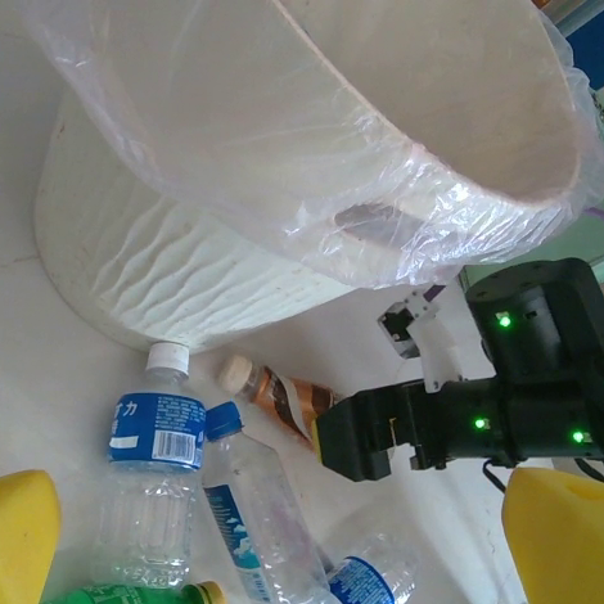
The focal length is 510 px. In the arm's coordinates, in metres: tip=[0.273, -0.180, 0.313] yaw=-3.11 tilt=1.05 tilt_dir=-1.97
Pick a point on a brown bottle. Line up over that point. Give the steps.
Brown bottle: pixel (278, 392)
Where the gripper would land: (1, 540)
Error right in the picture ≈ 0.191 m
Error up in the picture ≈ 0.120 m
Picture right, in the arm's axes = (cos(yaw), sin(yaw)) = (cos(-3.11), sin(-3.11)) = (-1.000, -0.032)
Picture up, in the arm's axes = (-sin(yaw), cos(yaw)) = (0.032, -1.000)
Move = error right * picture right + error up * picture up = 0.191 * (-1.000, -0.032) + 0.120 * (0.032, -1.000) = (-0.187, -0.126) m
New position = tip + move = (0.273, -0.180) + (-0.187, -0.126) = (0.086, -0.306) m
Length of the move = sqrt((-0.187)^2 + (-0.126)^2) = 0.225 m
Lined up already (within 0.02 m)? 0.225 >= 0.02, so no
